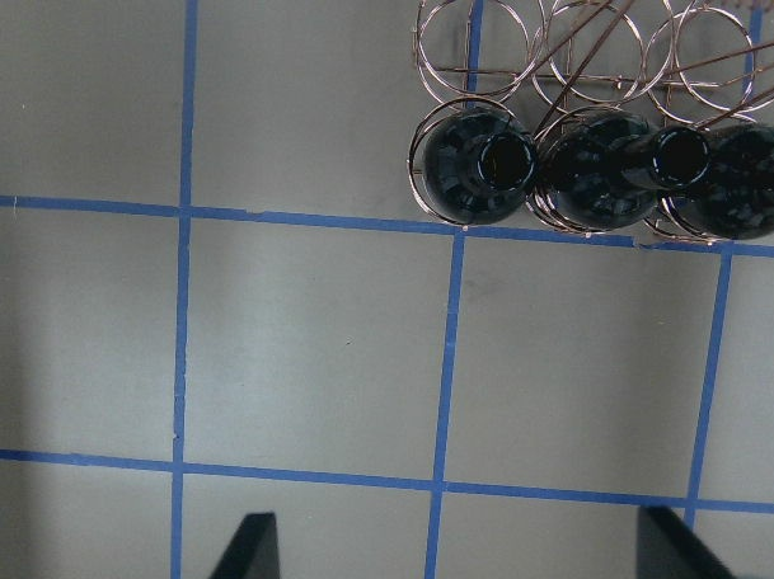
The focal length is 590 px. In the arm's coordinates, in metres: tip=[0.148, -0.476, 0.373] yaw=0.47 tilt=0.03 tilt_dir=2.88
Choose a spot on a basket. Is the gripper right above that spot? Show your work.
Basket: pixel (470, 45)
Spot straight below the gripper: (433, 339)
Offset right in the picture ≈ 0.035 m
Offset up in the picture ≈ 0.252 m
Picture right, in the arm's axes = (cos(yaw), sin(yaw)) = (cos(0.47), sin(0.47)) = (0.892, 0.453)
Picture up, in the arm's axes = (-sin(yaw), cos(yaw)) = (-0.453, 0.892)
Move = offset right × picture right + offset up × picture up = 0.035 × (0.892, 0.453) + 0.252 × (-0.453, 0.892) = (-0.083, 0.241) m
Goal = tip + move = (0.148, -0.476) + (-0.083, 0.241) = (0.065, -0.235) m
Distance to move = √((-0.083)² + 0.241²) = 0.255 m
Lined up (within 0.02 m)? 0.255 ≥ 0.02, so no
